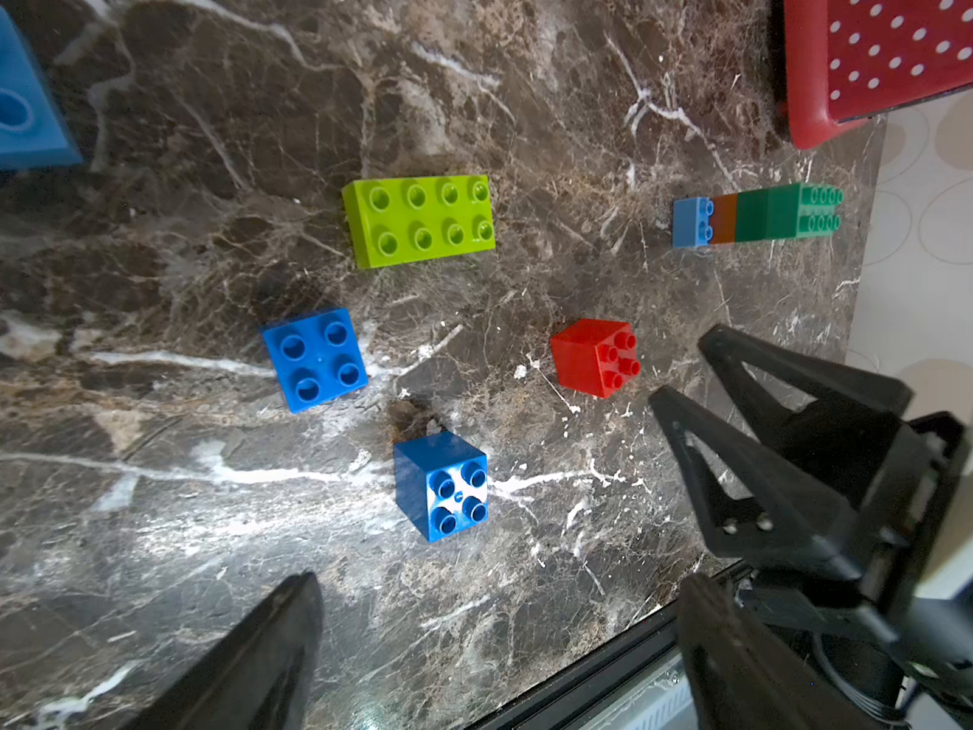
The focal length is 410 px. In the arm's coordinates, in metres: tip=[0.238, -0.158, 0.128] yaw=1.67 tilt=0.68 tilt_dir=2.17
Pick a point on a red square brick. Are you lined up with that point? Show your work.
Red square brick: at (595, 358)
Where the gripper would land, going straight down: (345, 444)
Gap right in the picture: about 0.133 m
Gap up in the picture: about 0.031 m
Picture right, in the arm's axes = (cos(yaw), sin(yaw)) = (cos(1.67), sin(1.67)) = (-0.099, 0.995)
Picture up, in the arm's axes = (-sin(yaw), cos(yaw)) = (-0.995, -0.099)
Move = gap right * picture right + gap up * picture up = 0.133 * (-0.099, 0.995) + 0.031 * (-0.995, -0.099) = (-0.044, 0.129) m
New position = tip + move = (0.238, -0.158) + (-0.044, 0.129) = (0.194, -0.029) m
Length of the move = sqrt((-0.044)^2 + 0.129^2) = 0.136 m
Lined up (within 0.02 m)? 0.136 >= 0.02, so no
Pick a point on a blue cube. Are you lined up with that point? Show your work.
Blue cube: at (443, 485)
Where the gripper would land, going straight down: (345, 444)
Gap right in the picture: about 0.028 m
Gap up in the picture: about -0.011 m
Picture right, in the arm's axes = (cos(yaw), sin(yaw)) = (cos(1.67), sin(1.67)) = (-0.099, 0.995)
Picture up, in the arm's axes = (-sin(yaw), cos(yaw)) = (-0.995, -0.099)
Move = gap right * picture right + gap up * picture up = 0.028 * (-0.099, 0.995) + (-0.011) * (-0.995, -0.099) = (0.008, 0.029) m
New position = tip + move = (0.238, -0.158) + (0.008, 0.029) = (0.246, -0.129) m
Length of the move = sqrt(0.008^2 + 0.029^2) = 0.030 m
Lined up (within 0.02 m)? 0.030 >= 0.02, so no
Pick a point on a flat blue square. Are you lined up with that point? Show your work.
Flat blue square: at (314, 360)
Where the gripper would land, going straight down: (345, 444)
Gap right in the picture: about -0.015 m
Gap up in the picture: about 0.042 m
Picture right, in the arm's axes = (cos(yaw), sin(yaw)) = (cos(1.67), sin(1.67)) = (-0.099, 0.995)
Picture up, in the arm's axes = (-sin(yaw), cos(yaw)) = (-0.995, -0.099)
Move = gap right * picture right + gap up * picture up = -0.015 * (-0.099, 0.995) + 0.042 * (-0.995, -0.099) = (-0.040, -0.019) m
New position = tip + move = (0.238, -0.158) + (-0.040, -0.019) = (0.198, -0.177) m
Length of the move = sqrt((-0.040)^2 + (-0.019)^2) = 0.044 m
Lined up (within 0.02 m)? 0.044 >= 0.02, so no
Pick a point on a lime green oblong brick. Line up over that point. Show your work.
Lime green oblong brick: at (422, 219)
Where the gripper would land, going straight down: (345, 444)
Gap right in the picture: about 0.033 m
Gap up in the picture: about 0.095 m
Picture right, in the arm's axes = (cos(yaw), sin(yaw)) = (cos(1.67), sin(1.67)) = (-0.099, 0.995)
Picture up, in the arm's axes = (-sin(yaw), cos(yaw)) = (-0.995, -0.099)
Move = gap right * picture right + gap up * picture up = 0.033 * (-0.099, 0.995) + 0.095 * (-0.995, -0.099) = (-0.098, 0.023) m
New position = tip + move = (0.238, -0.158) + (-0.098, 0.023) = (0.140, -0.135) m
Length of the move = sqrt((-0.098)^2 + 0.023^2) = 0.101 m
Lined up before the move (within 0.02 m)? 0.101 >= 0.02, so no
